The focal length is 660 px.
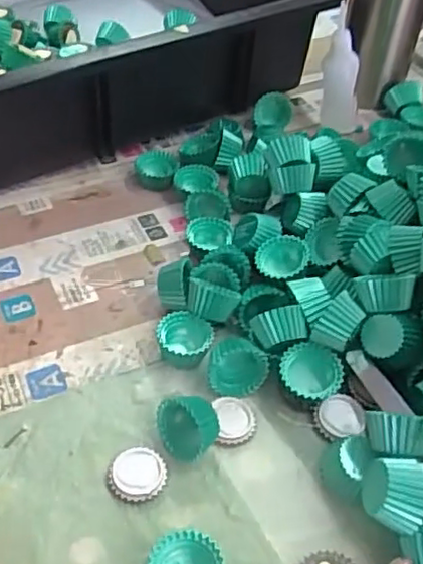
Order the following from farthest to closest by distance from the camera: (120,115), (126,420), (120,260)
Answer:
(120,115)
(120,260)
(126,420)

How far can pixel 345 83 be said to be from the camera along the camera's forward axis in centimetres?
53.5

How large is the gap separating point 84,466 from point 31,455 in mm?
28

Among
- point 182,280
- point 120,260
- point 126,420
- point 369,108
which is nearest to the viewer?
point 126,420

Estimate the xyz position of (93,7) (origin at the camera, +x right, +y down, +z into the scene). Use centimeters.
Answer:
(-12.7, -29.5, 69.0)

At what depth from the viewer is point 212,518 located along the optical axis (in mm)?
314

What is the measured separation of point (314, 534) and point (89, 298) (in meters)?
0.190

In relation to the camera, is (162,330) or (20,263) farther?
(20,263)

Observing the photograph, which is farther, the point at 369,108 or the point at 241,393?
the point at 369,108

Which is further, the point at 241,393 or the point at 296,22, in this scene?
the point at 296,22

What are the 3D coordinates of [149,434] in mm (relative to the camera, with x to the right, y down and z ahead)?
(-33, 79, 342)

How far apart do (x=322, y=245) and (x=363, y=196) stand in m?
0.040

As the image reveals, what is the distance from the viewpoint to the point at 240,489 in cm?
32.4

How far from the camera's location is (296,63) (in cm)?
55.9

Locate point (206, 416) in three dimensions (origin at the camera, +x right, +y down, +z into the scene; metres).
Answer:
(-0.003, 0.067, 0.329)

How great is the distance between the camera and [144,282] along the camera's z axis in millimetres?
419

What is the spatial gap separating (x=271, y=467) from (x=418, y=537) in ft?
0.251

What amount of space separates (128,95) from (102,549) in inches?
11.97

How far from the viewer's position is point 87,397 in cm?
35.3

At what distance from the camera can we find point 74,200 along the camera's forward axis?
47.3 cm

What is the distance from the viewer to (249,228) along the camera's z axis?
0.418m

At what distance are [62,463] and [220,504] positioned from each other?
8.0cm

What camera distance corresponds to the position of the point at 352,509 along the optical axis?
0.322 m
